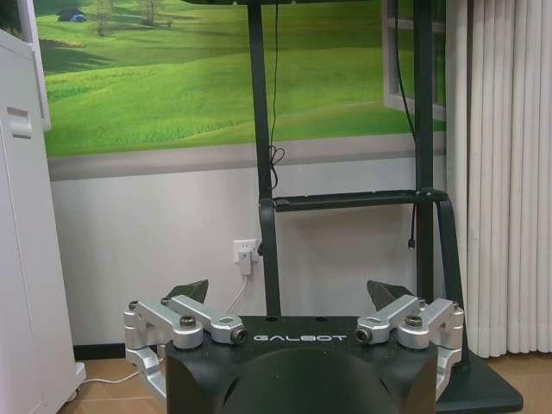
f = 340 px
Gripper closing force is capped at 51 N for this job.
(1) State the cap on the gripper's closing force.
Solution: The gripper's closing force is capped at 51 N.
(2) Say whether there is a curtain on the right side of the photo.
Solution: Yes, a pale curtain.
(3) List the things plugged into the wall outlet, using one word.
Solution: Plug
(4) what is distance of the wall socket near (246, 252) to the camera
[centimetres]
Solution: 120.3
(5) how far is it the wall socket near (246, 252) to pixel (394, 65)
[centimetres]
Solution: 82.9
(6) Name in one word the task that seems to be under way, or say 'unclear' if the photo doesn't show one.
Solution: Unclear
